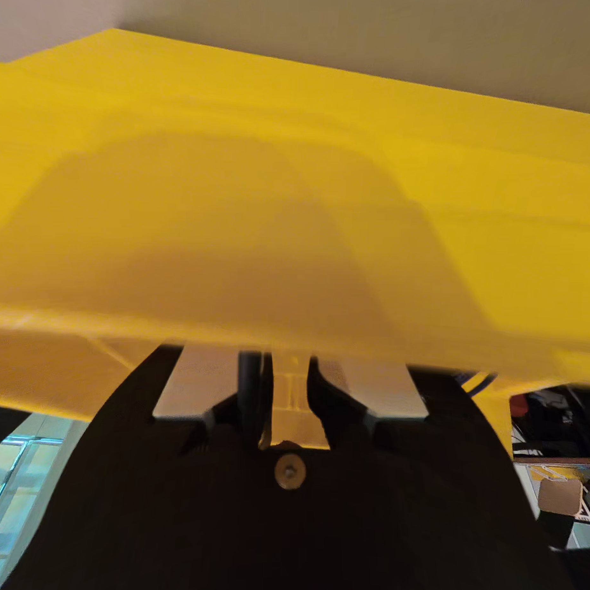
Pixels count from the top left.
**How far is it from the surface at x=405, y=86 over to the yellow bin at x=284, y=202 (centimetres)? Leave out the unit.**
7.0

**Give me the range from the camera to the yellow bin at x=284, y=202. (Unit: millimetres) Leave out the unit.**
44

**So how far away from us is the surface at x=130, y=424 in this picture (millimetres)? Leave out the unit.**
60

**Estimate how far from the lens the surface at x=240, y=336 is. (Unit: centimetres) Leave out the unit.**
3.4

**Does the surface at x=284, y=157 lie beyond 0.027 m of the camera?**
yes

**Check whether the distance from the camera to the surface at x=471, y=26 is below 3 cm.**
no

